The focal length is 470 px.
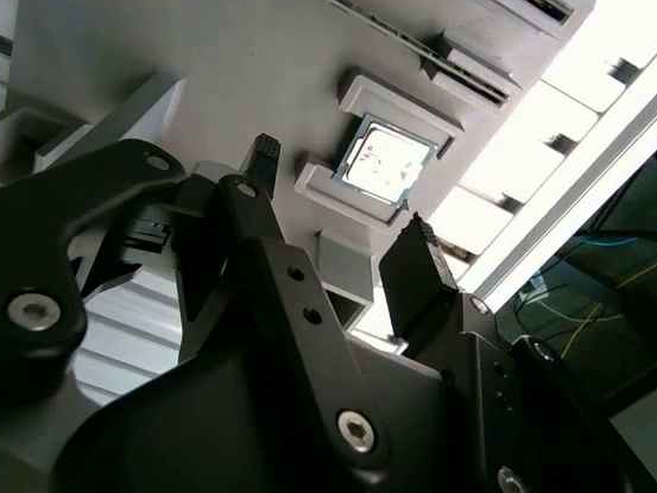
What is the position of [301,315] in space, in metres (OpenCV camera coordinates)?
(-0.005, 0.012, 0.081)

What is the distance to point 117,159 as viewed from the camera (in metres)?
0.098

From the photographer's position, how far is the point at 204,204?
113mm

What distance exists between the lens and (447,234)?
0.884 ft

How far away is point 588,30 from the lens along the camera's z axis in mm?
206

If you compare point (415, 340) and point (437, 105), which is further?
point (437, 105)

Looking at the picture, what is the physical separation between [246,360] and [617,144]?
0.768ft

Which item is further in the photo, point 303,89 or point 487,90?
point 303,89

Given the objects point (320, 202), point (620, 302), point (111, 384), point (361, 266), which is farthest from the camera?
point (620, 302)

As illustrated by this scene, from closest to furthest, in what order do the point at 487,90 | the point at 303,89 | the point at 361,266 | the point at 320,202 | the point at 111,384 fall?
the point at 487,90, the point at 303,89, the point at 320,202, the point at 361,266, the point at 111,384

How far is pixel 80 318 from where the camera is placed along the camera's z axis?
0.211ft

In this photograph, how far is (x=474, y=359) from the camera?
9.7cm

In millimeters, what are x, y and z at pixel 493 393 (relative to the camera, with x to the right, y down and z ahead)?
(31, 28, 90)

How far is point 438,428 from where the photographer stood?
84 millimetres

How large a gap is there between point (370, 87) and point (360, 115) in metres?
0.014

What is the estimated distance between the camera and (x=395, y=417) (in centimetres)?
8.0

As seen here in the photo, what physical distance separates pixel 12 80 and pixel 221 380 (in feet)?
0.723

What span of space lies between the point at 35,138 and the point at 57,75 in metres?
0.033

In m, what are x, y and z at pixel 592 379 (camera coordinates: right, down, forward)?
(0.869, 0.438, 1.578)

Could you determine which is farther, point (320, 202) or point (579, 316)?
point (579, 316)

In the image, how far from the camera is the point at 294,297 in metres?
0.084

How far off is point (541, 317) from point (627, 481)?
57.77 inches

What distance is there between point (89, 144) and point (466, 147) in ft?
0.549
